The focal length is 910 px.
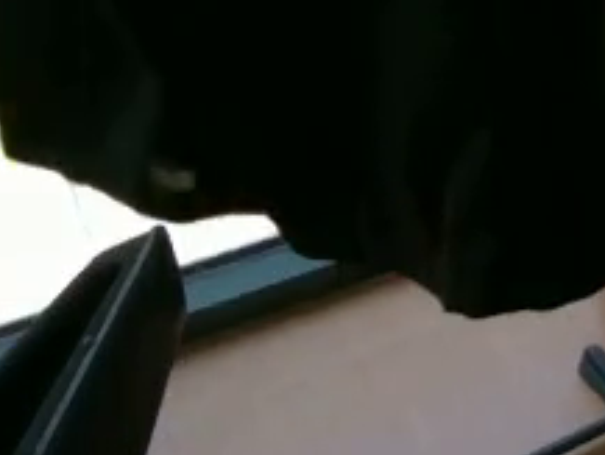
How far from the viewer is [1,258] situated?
136.8 centimetres

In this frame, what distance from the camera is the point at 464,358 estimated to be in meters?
1.256

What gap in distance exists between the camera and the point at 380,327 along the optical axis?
131.9 cm

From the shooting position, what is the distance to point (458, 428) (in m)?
1.161

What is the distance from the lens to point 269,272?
1.372 m

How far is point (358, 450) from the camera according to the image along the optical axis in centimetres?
115.6

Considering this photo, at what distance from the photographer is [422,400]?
3.957 feet

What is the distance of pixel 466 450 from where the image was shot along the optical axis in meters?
1.135

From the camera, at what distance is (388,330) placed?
1317 millimetres
